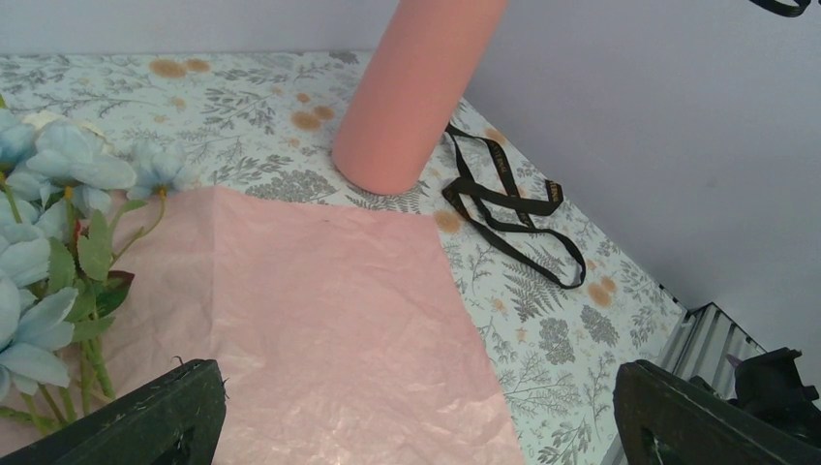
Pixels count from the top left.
1. What's the remaining forward stroke to the leaf at (89, 328)? [centimetres]
~14.3 cm
2. what's the in-plane offset to the salmon-pink vase at (435, 41) from the tool tip's line
[centimetres]
1.5 cm right, 6.8 cm up
3. Question for the scene: gripper goes 6.2 cm ahead in its facing direction — is the fuzzy green stem at (58, 412) still beyond it?
Yes
4. What's the planar correction from the current tool axis to the fuzzy green stem at (58, 412)? [centimetres]
23.2 cm left, 14.7 cm down
5. how far do the fingers have to go forward to get to the salmon-pink vase at (435, 41)
[centimetres]
~36.9 cm
6. what's the side-to-side gap from the fingers to the leaf at (89, 328)
[centimetres]
21.3 cm left
